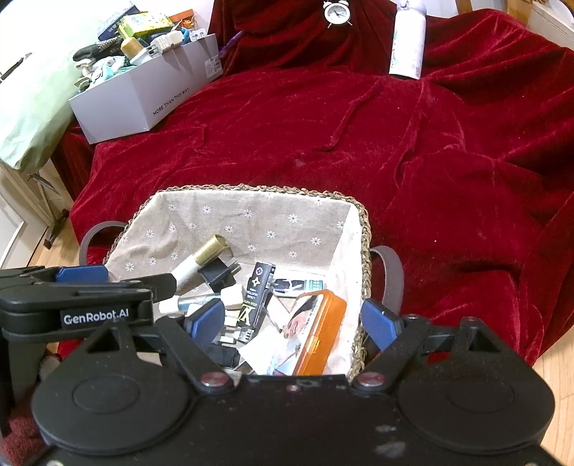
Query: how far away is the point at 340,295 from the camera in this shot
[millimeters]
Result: Around 214 millimeters.
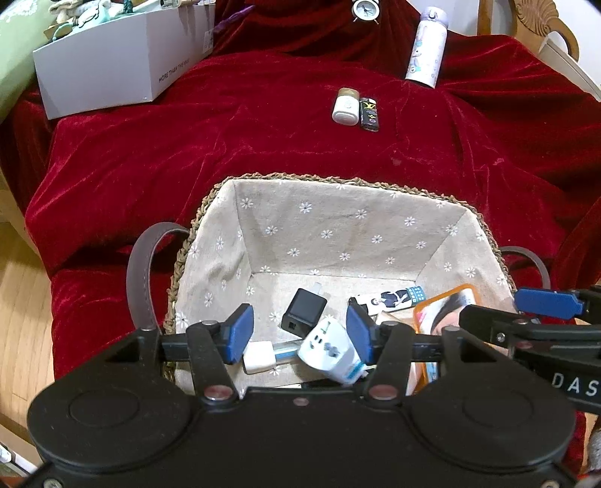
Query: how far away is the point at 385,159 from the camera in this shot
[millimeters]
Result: Around 252 millimeters.
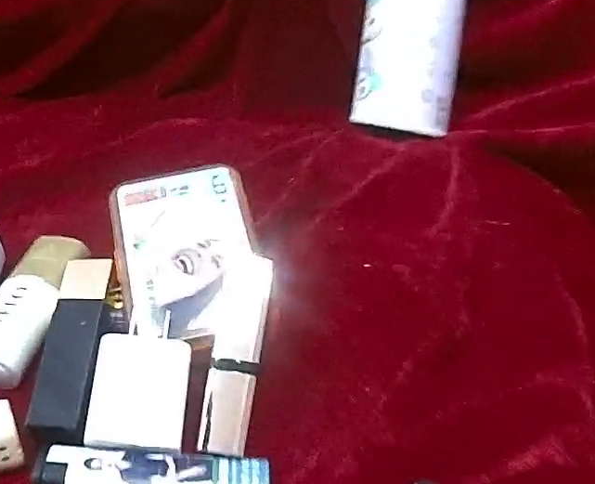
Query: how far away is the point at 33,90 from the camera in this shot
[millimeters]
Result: Around 466 millimeters.
